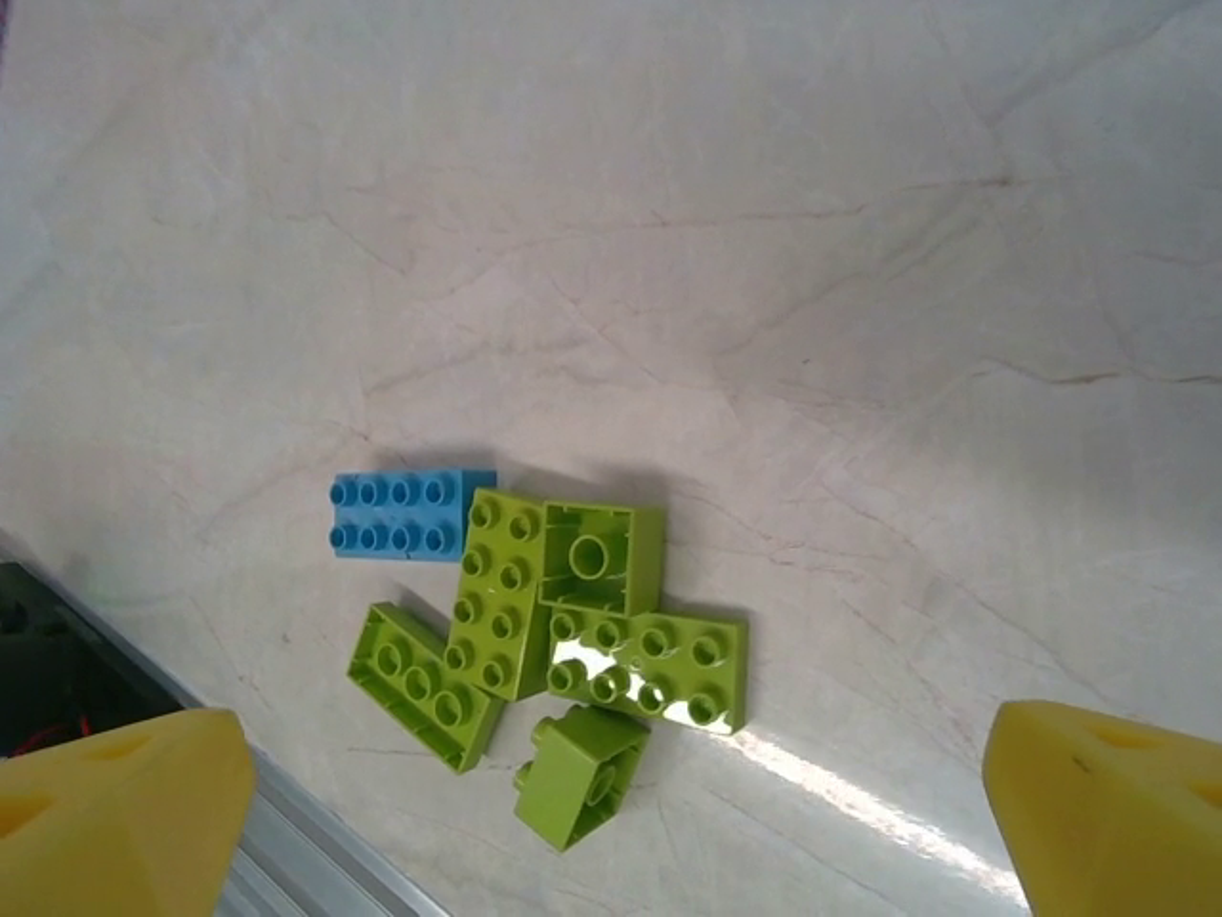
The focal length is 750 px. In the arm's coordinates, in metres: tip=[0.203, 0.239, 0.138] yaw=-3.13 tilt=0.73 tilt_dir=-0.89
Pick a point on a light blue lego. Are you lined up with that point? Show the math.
Light blue lego: at (411, 514)
Where the gripper would land if lowered vertically: (844, 624)
Offset right in the picture ~ -0.145 m
Offset up in the picture ~ 0.032 m
Picture right, in the arm's axes = (cos(yaw), sin(yaw)) = (cos(-3.13), sin(-3.13)) = (-1.000, -0.012)
Picture up, in the arm's axes = (-sin(yaw), cos(yaw)) = (0.012, -1.000)
Move = offset right * picture right + offset up * picture up = -0.145 * (-1.000, -0.012) + 0.032 * (0.012, -1.000) = (0.145, -0.030) m
Target = tip + move = (0.203, 0.239) + (0.145, -0.030) = (0.348, 0.209) m
Length of the move = sqrt(0.145**2 + (-0.030)**2) = 0.148 m
Lined up (within 0.02 m)? 0.148 >= 0.02, so no
